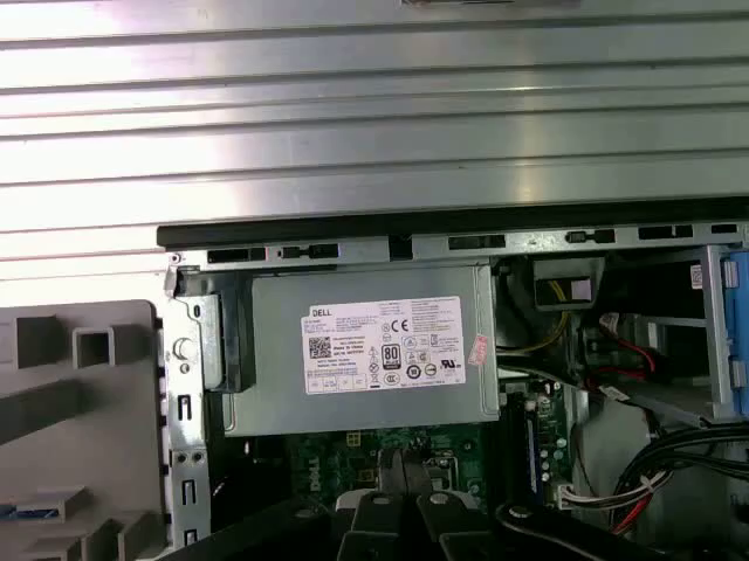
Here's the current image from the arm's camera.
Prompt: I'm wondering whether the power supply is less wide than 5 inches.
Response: Yes

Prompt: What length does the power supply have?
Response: ~4.5 inches

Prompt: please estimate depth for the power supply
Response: ~8.8 inches

